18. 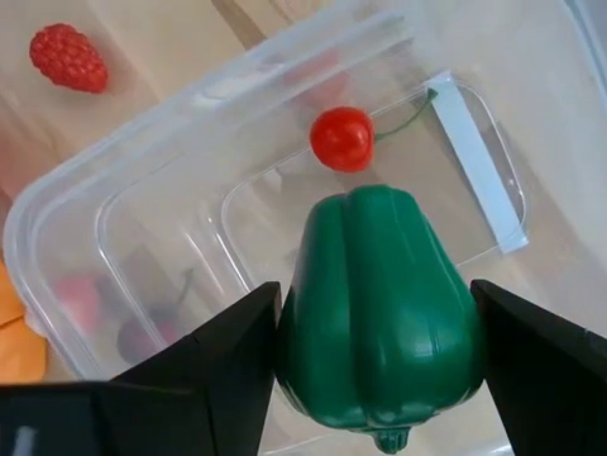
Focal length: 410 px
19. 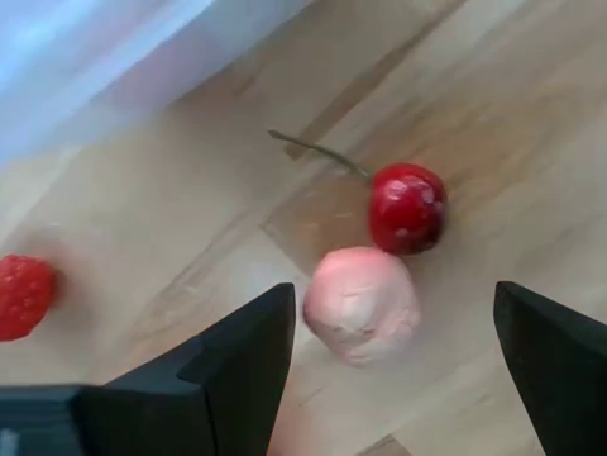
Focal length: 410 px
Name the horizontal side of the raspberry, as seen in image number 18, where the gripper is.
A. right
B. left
A
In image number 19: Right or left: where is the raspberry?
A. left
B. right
A
